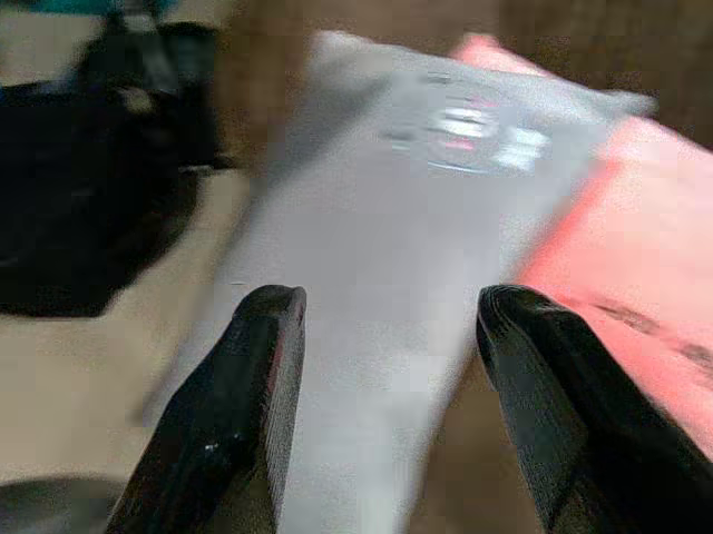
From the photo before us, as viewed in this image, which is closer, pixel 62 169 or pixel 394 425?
pixel 394 425

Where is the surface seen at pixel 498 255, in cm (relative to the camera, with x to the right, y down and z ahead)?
(9.3, -0.5, 29.6)

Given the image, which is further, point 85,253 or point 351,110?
point 85,253

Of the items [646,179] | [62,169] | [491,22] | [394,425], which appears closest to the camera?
[394,425]

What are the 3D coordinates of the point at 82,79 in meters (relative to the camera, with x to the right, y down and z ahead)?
(-0.575, -0.389, 0.962)

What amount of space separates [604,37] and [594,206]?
213mm

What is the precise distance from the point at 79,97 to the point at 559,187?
94.0 centimetres

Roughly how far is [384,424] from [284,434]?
22.4 centimetres

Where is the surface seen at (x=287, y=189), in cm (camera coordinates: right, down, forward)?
(-5.0, -5.4, 33.7)

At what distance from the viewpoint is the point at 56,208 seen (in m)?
0.825

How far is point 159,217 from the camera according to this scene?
99.1cm

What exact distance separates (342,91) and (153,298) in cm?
75.0

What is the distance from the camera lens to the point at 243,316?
7.7 centimetres

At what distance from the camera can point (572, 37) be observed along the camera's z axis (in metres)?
0.485

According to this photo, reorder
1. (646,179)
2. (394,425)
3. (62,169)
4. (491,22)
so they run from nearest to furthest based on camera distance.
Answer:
(394,425) < (646,179) < (491,22) < (62,169)

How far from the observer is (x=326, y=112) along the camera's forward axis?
1.147ft

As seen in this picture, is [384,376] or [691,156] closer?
[384,376]

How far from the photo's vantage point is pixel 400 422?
0.944 feet

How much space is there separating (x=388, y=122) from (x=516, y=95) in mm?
91

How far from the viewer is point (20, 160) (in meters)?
0.833

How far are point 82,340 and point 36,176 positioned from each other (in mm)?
322

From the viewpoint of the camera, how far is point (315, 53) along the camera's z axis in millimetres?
388

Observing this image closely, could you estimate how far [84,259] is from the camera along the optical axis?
2.845 feet
